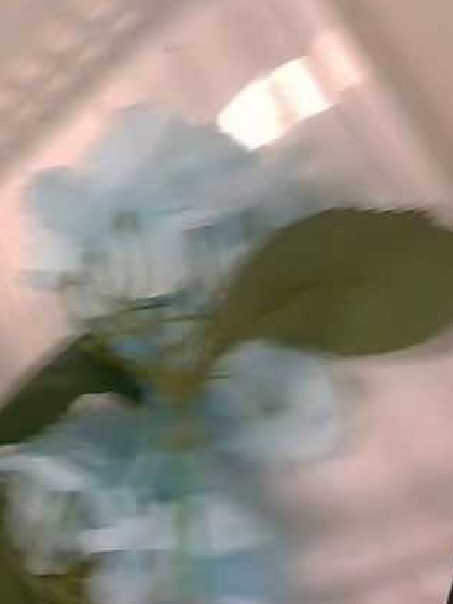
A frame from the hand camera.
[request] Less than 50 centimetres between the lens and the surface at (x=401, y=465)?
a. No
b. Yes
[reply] b
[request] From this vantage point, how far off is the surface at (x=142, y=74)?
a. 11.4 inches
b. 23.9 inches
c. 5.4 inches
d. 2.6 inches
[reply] a
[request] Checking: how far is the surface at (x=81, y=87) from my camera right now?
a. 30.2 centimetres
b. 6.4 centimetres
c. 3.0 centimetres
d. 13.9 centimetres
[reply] a
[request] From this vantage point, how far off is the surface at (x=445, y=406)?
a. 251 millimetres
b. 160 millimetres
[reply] a
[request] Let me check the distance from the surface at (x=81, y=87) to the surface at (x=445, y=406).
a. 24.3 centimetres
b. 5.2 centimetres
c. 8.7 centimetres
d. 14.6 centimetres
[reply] a
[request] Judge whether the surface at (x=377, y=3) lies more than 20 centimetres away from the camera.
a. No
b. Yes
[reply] b
